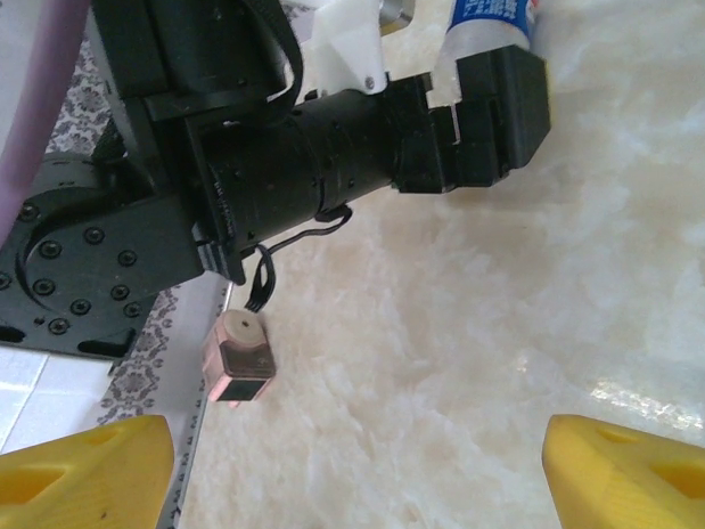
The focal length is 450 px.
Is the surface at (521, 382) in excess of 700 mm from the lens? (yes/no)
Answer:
No.
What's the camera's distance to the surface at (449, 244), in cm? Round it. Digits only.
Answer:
34
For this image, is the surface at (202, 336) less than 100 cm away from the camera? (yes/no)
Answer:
Yes.
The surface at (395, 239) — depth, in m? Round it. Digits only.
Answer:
0.38
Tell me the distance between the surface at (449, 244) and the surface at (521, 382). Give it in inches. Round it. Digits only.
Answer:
4
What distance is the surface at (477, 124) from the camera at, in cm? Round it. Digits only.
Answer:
22
